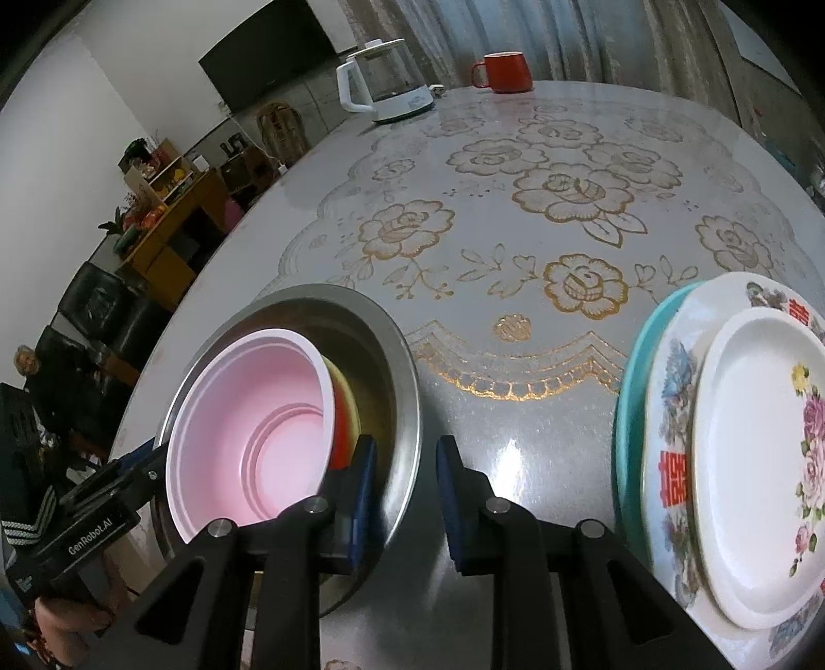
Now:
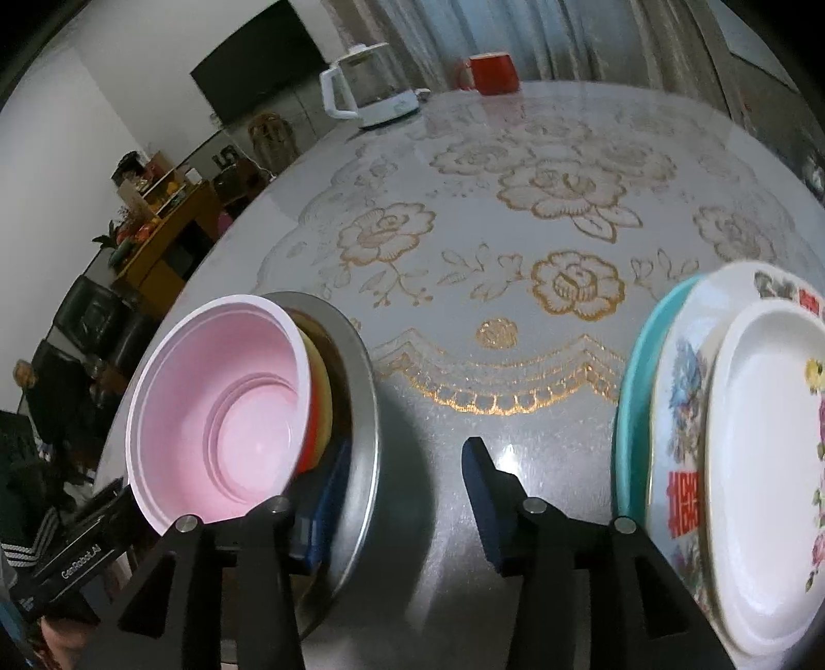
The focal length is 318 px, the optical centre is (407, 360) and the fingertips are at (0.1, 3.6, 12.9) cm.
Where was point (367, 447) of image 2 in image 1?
[409, 425]
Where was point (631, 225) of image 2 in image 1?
[637, 232]
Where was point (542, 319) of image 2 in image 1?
[553, 316]
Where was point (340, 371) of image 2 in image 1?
[377, 355]
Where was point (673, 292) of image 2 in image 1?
[670, 298]
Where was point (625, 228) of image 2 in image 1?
[631, 234]
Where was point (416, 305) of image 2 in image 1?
[437, 299]
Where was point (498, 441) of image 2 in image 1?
[512, 423]
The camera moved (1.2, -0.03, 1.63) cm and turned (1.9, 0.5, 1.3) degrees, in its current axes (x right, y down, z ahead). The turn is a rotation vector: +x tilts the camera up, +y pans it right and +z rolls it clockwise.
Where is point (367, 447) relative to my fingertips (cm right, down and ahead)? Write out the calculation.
Same point in image 1: (409, 425)
Lens distortion: small
With the camera's turn undone = (409, 425) rotated by (-1.9, -0.5, -1.3) degrees = (408, 436)
Shift in x = 408 − 367 = 41 px
Pixels from centre = 408 − 407 = 1 px
Depth = (focal length × move right − pixels from centre × move ahead) / shift = (318 × 1.2 − 1 × 1.63) / 41 = (381.6 − 1.63) / 41 = 379.97 / 41 = 9.3 cm
Right of the camera = (x − centre x) × depth / focal length = (367 − 407) × 9.3 / 318 = -1.2 cm
Down from the camera = (y − centre y) × depth / focal length = (447 − 360) × 9.3 / 318 = 2.5 cm
Offset = (right, down, depth) − fingertips = (-1.2, 2.5, 9.3) − (0.1, 3.6, 12.9) = (-1.3, -1.1, -3.6) cm
Between the fingers? no
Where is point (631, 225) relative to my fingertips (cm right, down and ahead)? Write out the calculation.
Same point in image 1: (637, 232)
Lens distortion: too large to triangulate
Estimated depth ≈ 16.4 cm
Right of the camera ≈ 15.6 cm
Down from the camera ≈ -9.3 cm
Offset = (right, down, depth) − fingertips = (15.6, -9.3, 16.4) − (0.1, 3.6, 12.9) = (15.5, -12.9, 3.5) cm
Between the fingers? no
